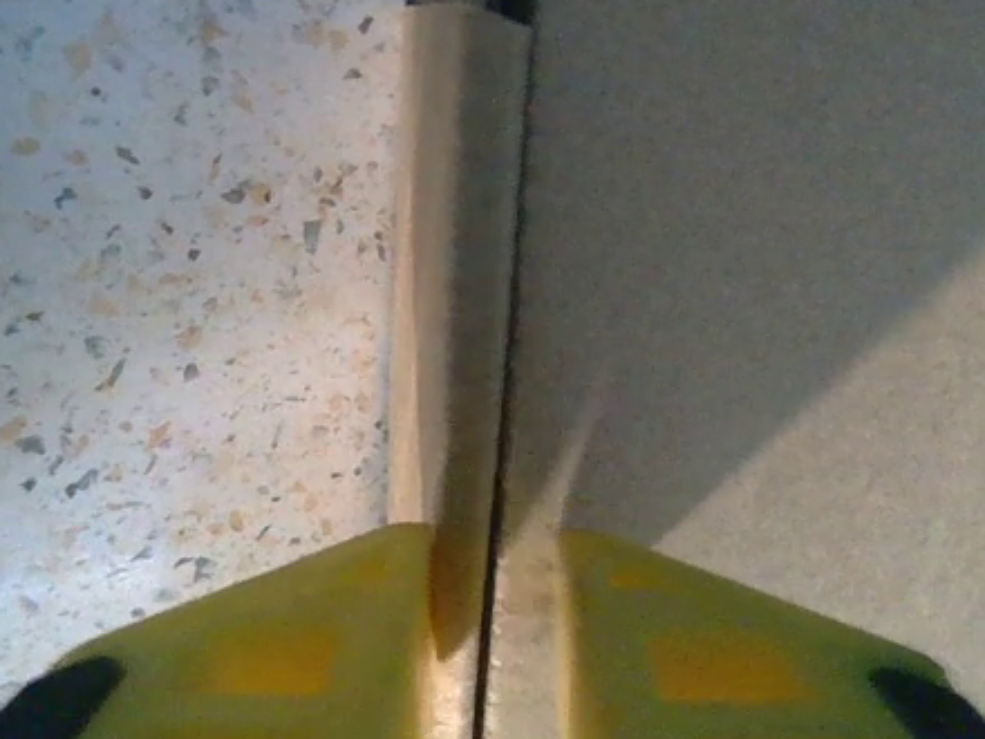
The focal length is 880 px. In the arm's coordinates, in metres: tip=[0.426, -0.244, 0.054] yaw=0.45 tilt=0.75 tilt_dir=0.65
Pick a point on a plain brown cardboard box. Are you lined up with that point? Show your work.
Plain brown cardboard box: at (820, 247)
Going straight down, the gripper lands at: (470, 558)
Error right in the image ≈ 0.039 m
Error up in the image ≈ 0.031 m
Image right, in the arm's axes = (cos(yaw), sin(yaw)) = (cos(0.45), sin(0.45)) = (0.900, 0.435)
Image up, in the arm's axes = (-sin(yaw), cos(yaw)) = (-0.435, 0.900)
Move = error right * image right + error up * image up = 0.039 * (0.900, 0.435) + 0.031 * (-0.435, 0.900) = (0.022, 0.045) m
New position = tip + move = (0.426, -0.244) + (0.022, 0.045) = (0.448, -0.199) m
Length of the move = sqrt(0.022^2 + 0.045^2) = 0.050 m
Lined up (within 0.02 m)? 0.050 >= 0.02, so no
